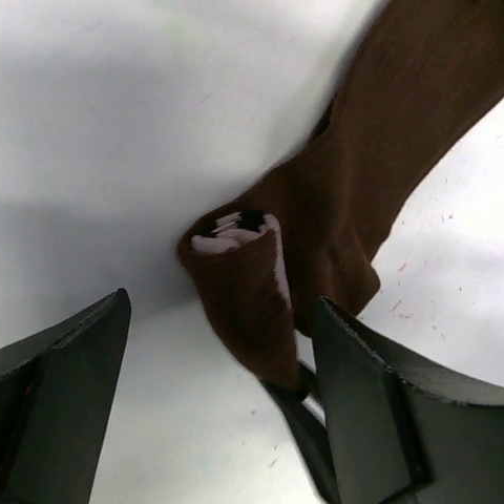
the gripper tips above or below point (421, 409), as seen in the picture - above
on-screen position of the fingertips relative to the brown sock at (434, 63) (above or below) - below
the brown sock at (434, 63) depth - 7 inches
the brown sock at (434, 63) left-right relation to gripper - right
